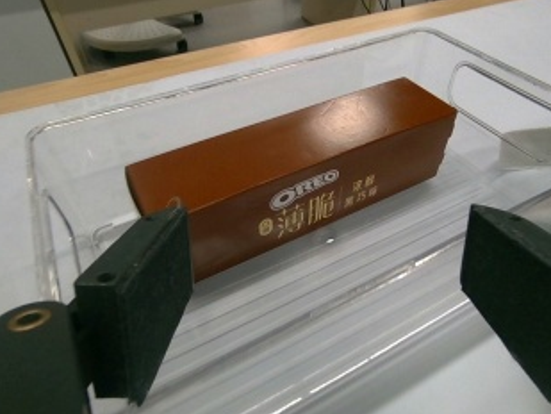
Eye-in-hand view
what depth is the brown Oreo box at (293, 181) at 19.5cm.
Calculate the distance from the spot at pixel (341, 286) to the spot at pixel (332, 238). 3.4cm.
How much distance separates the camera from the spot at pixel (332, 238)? 23.5cm.
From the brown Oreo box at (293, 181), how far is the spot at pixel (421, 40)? 15.5cm.
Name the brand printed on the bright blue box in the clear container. The box in the clear container is brown, not blue, and the brand printed on it is Oreo.
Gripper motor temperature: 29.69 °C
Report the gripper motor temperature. 29.69 °C
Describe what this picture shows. A brown Oreo box lies in a clear plastic container on a pale surface, with two dark gripper fingers reaching in from the left and right.
